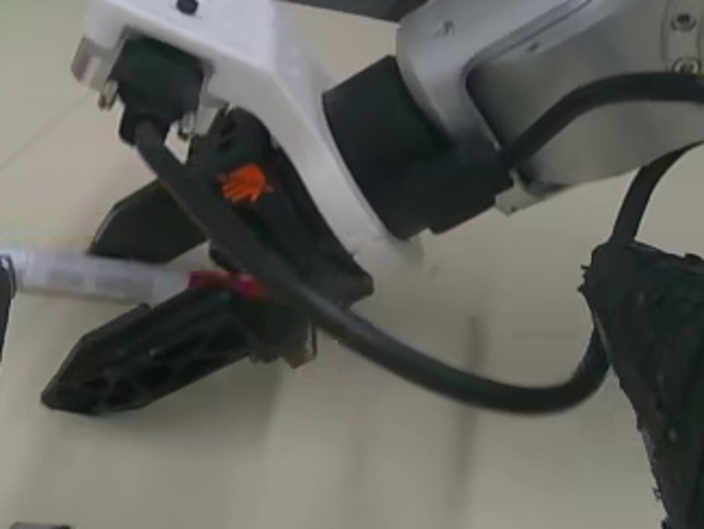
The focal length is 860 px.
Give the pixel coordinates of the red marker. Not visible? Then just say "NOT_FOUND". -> column 63, row 269
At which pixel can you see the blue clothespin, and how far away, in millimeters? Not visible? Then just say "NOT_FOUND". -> NOT_FOUND
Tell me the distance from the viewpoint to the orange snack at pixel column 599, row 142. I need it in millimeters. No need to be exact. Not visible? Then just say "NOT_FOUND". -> NOT_FOUND
